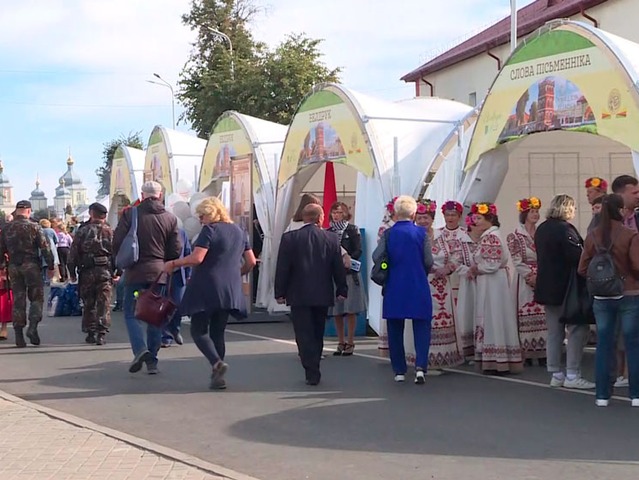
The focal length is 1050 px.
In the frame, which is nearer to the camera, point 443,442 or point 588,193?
point 443,442

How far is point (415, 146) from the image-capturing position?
1509 cm

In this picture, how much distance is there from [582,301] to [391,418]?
2326 mm

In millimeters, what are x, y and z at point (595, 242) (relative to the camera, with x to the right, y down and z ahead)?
(2231, 24, 8538)

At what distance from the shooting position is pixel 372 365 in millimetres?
11485

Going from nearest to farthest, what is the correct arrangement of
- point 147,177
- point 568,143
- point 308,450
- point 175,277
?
point 308,450
point 175,277
point 568,143
point 147,177

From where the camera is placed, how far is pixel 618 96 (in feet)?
34.9

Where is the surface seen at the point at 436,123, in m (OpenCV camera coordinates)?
(1.77, -1.76, 15.96)

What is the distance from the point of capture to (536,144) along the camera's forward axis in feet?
46.9

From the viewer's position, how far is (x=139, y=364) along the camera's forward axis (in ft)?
34.8

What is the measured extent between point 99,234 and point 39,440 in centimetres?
631

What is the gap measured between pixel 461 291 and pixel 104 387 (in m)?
3.77

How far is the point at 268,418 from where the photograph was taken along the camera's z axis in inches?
329

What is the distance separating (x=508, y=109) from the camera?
40.2 feet

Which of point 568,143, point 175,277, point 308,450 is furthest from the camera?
point 568,143

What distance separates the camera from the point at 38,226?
43.8 feet

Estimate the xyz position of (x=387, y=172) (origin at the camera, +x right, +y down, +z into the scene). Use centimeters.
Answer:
(95, -95, 1472)

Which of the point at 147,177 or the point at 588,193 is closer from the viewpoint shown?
the point at 588,193

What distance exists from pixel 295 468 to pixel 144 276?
174 inches

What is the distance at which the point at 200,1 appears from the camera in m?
52.1

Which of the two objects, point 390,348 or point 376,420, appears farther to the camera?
point 390,348

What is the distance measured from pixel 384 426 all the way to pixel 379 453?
94 cm

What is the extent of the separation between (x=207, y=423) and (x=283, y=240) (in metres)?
2.57
